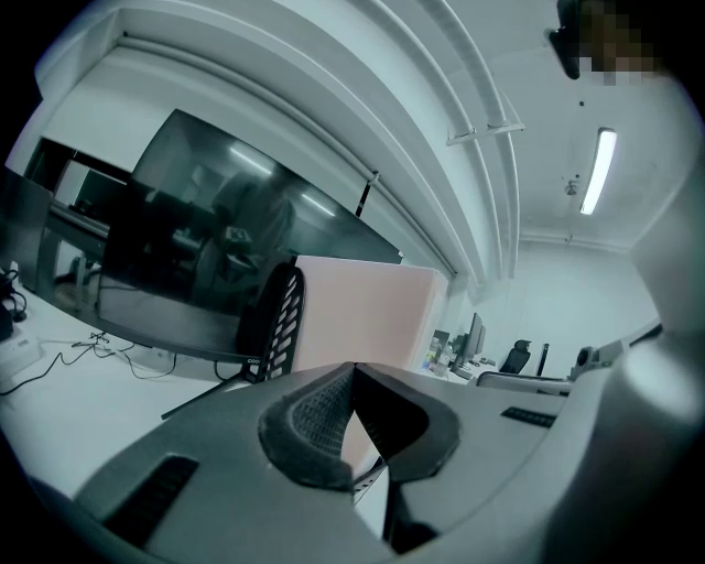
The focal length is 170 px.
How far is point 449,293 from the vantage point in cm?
201.6

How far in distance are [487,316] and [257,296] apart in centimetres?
317.5

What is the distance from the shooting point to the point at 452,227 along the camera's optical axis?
1.327 m

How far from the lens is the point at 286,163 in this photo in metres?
0.626

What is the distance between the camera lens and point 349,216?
35.4cm

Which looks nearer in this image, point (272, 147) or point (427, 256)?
point (272, 147)

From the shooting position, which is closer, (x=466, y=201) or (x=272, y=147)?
(x=272, y=147)

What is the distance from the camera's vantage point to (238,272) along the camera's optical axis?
0.235 m

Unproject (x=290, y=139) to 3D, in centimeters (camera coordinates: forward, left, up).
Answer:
(60.8, 30.0, 65.5)

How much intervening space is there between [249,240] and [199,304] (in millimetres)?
130

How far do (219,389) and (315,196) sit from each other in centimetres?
42.3

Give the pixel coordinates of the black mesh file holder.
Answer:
(278, 325)

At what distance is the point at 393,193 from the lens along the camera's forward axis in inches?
40.91

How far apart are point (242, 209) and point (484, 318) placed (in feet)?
10.603

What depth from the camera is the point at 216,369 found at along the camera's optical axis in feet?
0.845

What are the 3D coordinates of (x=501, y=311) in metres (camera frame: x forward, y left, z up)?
(2.172, -2.392, -0.508)

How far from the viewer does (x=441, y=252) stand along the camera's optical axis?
1624mm

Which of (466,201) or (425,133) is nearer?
(425,133)
